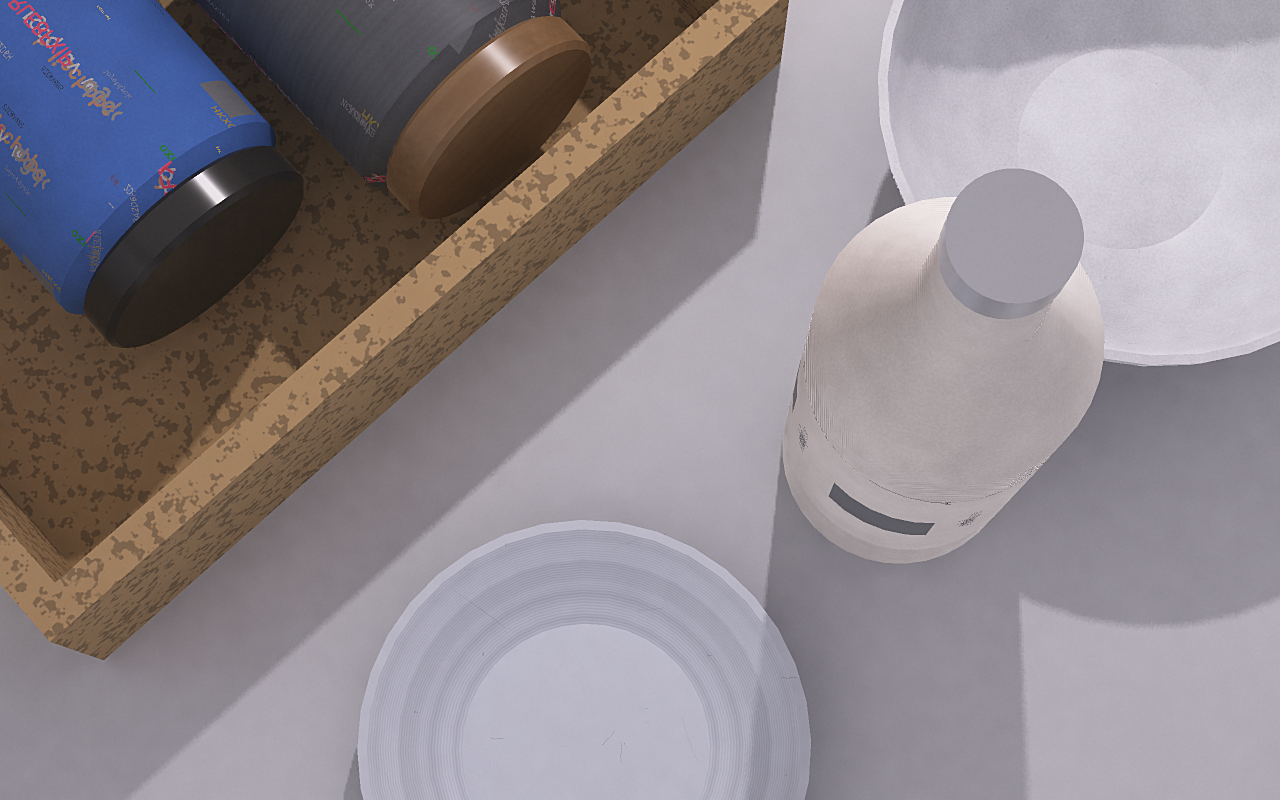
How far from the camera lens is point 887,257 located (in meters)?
0.654

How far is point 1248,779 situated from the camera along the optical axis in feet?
2.769

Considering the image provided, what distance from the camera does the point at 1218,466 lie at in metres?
0.861

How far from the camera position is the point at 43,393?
86.8 centimetres

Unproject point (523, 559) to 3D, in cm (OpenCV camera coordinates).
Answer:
(-3.7, 5.1, 84.1)

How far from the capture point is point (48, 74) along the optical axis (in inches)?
31.33

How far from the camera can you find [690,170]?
88.1 centimetres

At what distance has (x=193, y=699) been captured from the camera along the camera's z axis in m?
0.853

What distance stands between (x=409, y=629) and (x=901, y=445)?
0.746ft

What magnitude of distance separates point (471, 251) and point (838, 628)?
17.5cm

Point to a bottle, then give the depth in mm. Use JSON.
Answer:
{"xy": [942, 367], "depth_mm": 633}

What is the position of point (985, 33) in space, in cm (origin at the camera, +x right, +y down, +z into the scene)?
(11.5, -12.1, 87.0)

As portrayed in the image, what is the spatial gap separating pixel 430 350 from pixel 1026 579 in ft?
0.681

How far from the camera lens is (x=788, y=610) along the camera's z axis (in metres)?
0.855

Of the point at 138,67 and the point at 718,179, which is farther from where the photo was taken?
the point at 718,179

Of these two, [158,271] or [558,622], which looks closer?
[158,271]

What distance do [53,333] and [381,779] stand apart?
18.6 cm
